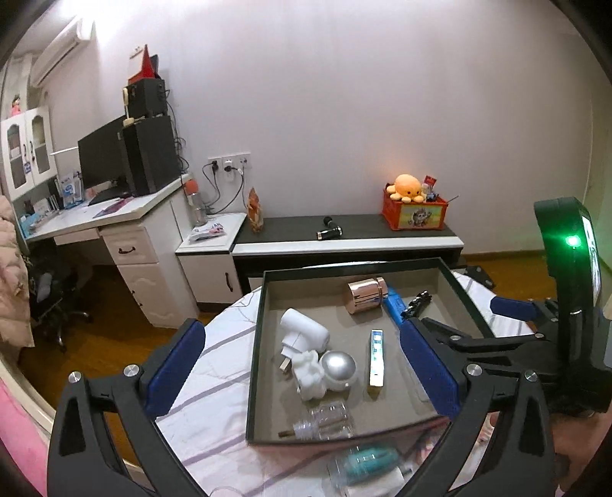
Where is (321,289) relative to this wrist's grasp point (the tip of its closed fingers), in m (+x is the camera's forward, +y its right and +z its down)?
(0.212, 0.032, 0.021)

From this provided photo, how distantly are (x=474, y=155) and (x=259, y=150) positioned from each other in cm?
131.6

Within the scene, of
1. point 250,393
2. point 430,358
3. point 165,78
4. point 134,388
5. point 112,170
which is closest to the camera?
point 134,388

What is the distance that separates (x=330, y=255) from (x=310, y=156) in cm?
54.4

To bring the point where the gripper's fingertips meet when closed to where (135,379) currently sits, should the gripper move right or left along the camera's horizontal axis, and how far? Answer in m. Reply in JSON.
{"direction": "left", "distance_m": 0.055}

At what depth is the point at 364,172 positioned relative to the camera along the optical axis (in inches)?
47.89

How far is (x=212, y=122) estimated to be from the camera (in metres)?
1.06

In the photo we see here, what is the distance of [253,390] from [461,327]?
0.28 metres

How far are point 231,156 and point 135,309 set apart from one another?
3.901 ft

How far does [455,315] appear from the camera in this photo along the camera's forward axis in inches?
11.01

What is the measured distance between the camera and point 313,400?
8.61 inches

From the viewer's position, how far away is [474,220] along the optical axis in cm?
133.2

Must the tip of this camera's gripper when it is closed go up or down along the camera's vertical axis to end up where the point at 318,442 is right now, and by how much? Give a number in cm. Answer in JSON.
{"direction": "down", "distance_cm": 11.8}

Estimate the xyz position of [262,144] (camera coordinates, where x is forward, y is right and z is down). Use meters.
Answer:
(1.140, -0.198, -0.565)

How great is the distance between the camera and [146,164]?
2.840 feet

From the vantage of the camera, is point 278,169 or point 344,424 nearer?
point 344,424

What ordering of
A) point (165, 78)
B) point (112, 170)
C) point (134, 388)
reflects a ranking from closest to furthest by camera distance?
1. point (134, 388)
2. point (165, 78)
3. point (112, 170)

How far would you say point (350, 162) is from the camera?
1187 mm

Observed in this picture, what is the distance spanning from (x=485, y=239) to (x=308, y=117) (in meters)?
1.55

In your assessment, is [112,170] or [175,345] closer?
[175,345]

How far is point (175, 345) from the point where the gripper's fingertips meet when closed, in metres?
0.07

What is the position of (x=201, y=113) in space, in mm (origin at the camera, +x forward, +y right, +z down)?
(1029, -532, -745)

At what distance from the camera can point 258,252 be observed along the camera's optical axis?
3.443ft

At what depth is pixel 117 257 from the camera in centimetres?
87.9

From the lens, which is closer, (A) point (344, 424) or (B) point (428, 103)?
(A) point (344, 424)

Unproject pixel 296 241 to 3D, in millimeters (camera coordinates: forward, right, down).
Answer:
(1110, -19, -51)

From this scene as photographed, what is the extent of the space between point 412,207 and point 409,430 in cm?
112.2
